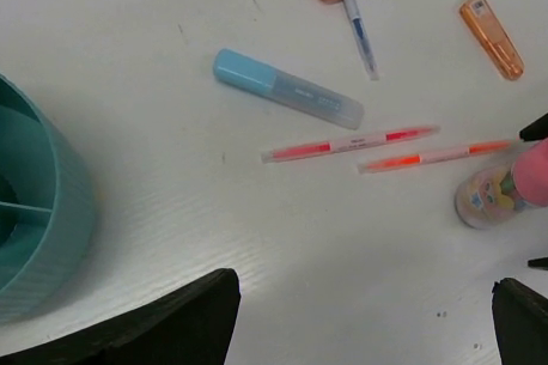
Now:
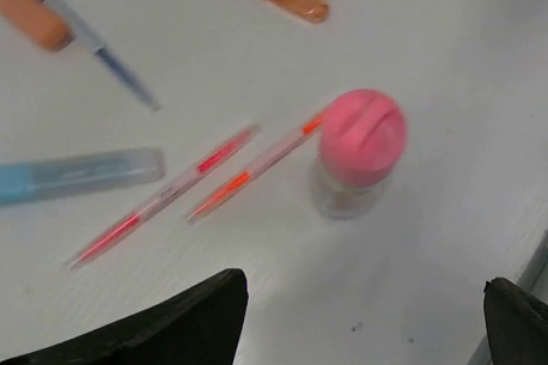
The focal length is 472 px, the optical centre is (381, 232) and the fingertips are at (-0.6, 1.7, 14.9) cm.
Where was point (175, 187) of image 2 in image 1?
[363, 140]
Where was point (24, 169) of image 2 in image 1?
[273, 72]
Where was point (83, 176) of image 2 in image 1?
[308, 98]
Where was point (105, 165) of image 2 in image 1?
[326, 99]
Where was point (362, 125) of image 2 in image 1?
out of view
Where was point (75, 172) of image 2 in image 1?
[305, 93]
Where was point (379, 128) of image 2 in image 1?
out of view
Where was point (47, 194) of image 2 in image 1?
[276, 97]
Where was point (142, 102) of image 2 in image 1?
[367, 69]
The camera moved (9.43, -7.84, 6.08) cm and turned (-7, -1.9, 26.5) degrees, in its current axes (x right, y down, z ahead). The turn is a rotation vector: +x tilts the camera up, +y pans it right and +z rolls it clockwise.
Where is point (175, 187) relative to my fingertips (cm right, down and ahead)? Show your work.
Match in image 1: (363, 140)
Lens distortion: small
Without the rotation = (363, 140) rotated by (7, 1.9, -26.5) degrees = (324, 96)
Disparity in x = 324 - 175 = 149 px
Pixels from centre = 324 - 381 = -57 px
Depth = (focal length * move right - pixels from centre * move ahead) / disparity = (472 * 9.43 - (-57) * 6.08) / 149 = (4450.96 - (-346.56)) / 149 = 4797.52 / 149 = 32.2 cm
Right of the camera = (x - centre x) * depth / focal length = (175 - 381) * 32.2 / 472 = -14.1 cm
Down from the camera = (y - centre y) * depth / focal length = (187 - 232) * 32.2 / 472 = -3.1 cm
From the fingertips = (right, down, depth) - fingertips = (-14.1, -3.1, 32.2) - (-0.6, 1.7, 14.9) = (-13.5, -4.8, 17.3) cm
Between the fingers? no
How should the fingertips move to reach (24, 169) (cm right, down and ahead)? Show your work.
Match in image 1: (273, 72)
Lens distortion: small
Without the rotation = (273, 72) rotated by (7, 1.9, -26.5) degrees = (209, 74)
Disparity in x = 209 - 24 = 185 px
Pixels from centre = 209 - 381 = -172 px
Depth = (focal length * move right - pixels from centre * move ahead) / disparity = (472 * 9.43 - (-172) * 6.08) / 185 = (4450.96 - (-1045.76)) / 185 = 5496.72 / 185 = 29.7 cm
Right of the camera ~ -22.8 cm
Down from the camera ~ -4.1 cm
From the fingertips = (right, down, depth) - fingertips = (-22.8, -4.1, 29.7) - (-0.6, 1.7, 14.9) = (-22.2, -5.8, 14.8) cm
Between the fingers? no
